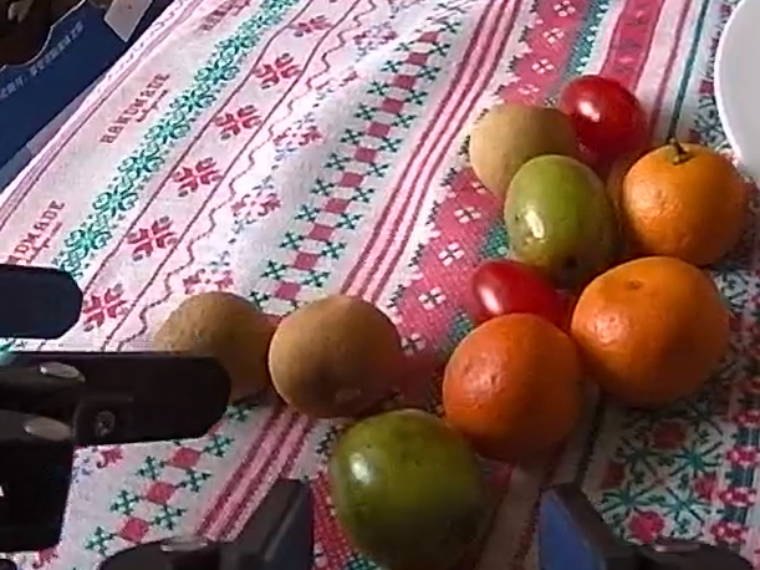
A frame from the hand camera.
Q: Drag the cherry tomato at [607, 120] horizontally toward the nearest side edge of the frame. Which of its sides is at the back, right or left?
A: Left
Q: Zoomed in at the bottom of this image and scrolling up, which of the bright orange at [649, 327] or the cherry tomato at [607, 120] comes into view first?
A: The bright orange
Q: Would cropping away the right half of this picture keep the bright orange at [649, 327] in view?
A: No
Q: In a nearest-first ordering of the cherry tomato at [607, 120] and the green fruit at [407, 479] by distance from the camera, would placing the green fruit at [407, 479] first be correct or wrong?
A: Correct
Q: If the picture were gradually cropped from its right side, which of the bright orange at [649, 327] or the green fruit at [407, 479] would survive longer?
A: The green fruit
